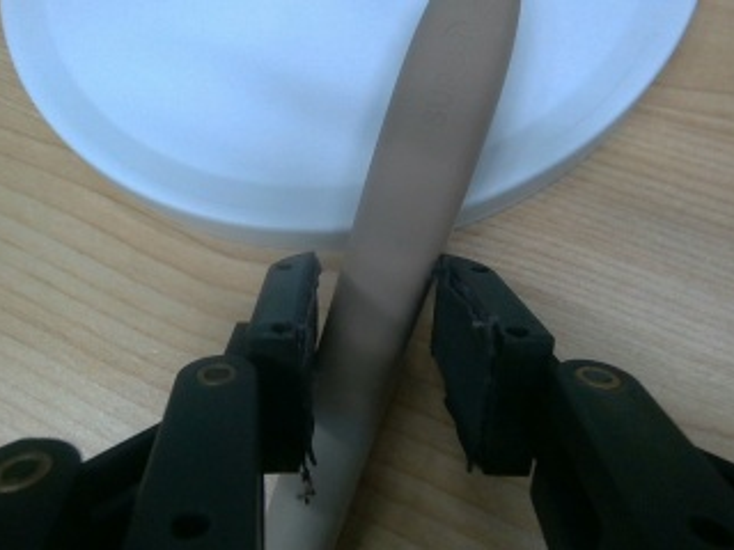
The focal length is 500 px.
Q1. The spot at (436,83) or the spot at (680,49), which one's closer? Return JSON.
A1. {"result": "spot at (436,83)"}

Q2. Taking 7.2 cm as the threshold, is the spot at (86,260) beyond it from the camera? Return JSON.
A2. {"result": true}

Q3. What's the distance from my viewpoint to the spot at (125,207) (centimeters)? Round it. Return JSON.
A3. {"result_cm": 14}

